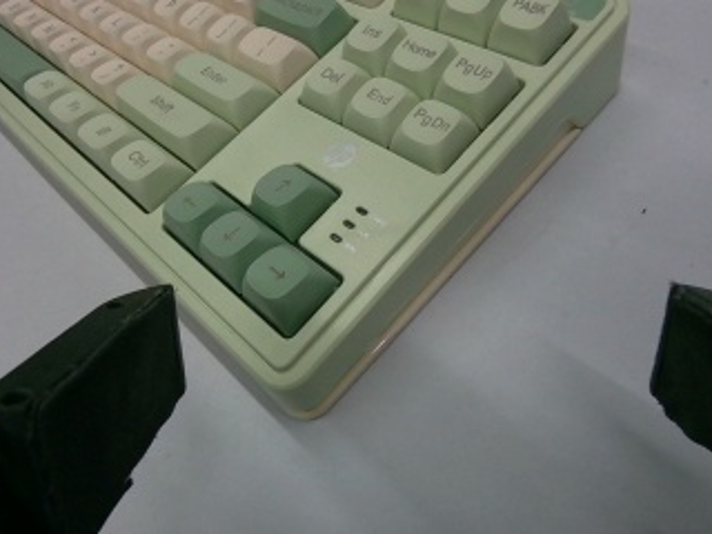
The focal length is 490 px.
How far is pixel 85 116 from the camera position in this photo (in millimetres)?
167

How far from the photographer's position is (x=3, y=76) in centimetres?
19.9

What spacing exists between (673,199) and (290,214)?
110 millimetres

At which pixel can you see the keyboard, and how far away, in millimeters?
(368, 176), 131 millimeters

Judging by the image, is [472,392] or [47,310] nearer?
[472,392]

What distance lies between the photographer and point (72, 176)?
0.527 feet

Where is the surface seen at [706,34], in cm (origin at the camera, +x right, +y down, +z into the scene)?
(12.8, -8.5, 17.1)

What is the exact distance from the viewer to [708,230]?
130mm

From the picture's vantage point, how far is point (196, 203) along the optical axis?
0.133 m

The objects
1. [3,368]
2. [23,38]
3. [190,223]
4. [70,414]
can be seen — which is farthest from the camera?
[23,38]

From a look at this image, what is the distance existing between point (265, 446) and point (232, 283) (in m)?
0.042

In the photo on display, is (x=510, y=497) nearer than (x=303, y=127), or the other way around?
(x=510, y=497)

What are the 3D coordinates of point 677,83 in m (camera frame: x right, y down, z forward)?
(0.110, -0.063, 0.161)

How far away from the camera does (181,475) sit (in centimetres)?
12.4

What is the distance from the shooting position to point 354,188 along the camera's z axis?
130 millimetres

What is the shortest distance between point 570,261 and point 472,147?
4.2 cm

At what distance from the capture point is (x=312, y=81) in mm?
148

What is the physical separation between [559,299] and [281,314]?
0.242 ft
